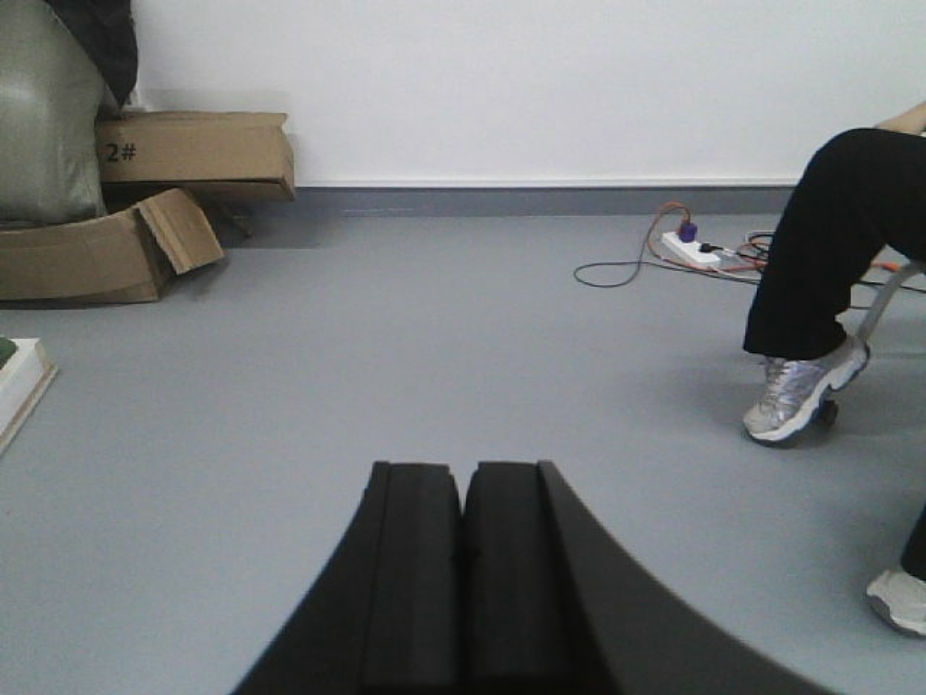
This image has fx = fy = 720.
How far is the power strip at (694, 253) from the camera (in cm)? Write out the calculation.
Physical size ≈ 20.3 cm
Endpoints: (662, 239), (719, 264)
Size in the image = sqrt((719 - 662)^2 + (264 - 239)^2) = 62 px
Depth = focal length * physical size / size in the image = 720 * 20.3 / 62 = 235.7 cm
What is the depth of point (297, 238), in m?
2.328
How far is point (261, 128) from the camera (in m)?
2.060
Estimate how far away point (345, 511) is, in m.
1.306
